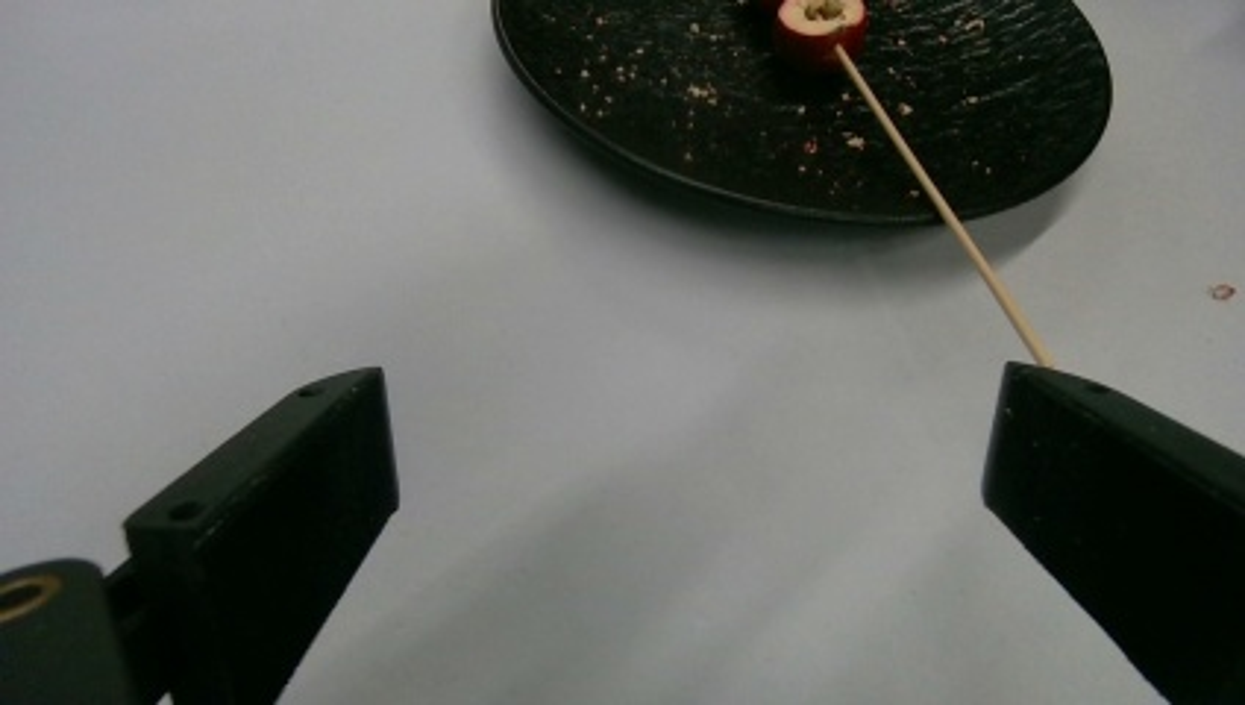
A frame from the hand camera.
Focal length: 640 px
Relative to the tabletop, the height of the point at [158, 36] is 0.0 centimetres.
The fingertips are 4.0 centimetres off the tabletop.
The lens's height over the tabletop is 13.8 centimetres.
